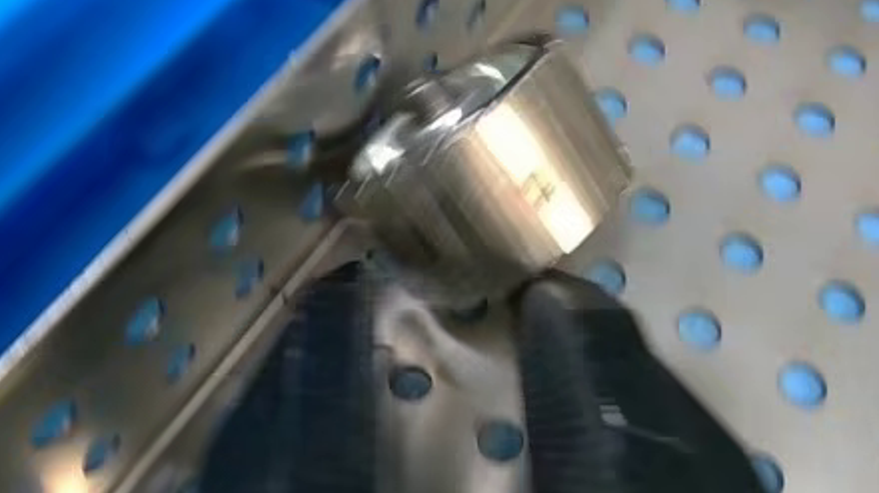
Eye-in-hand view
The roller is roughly 3.2 centimeters across.
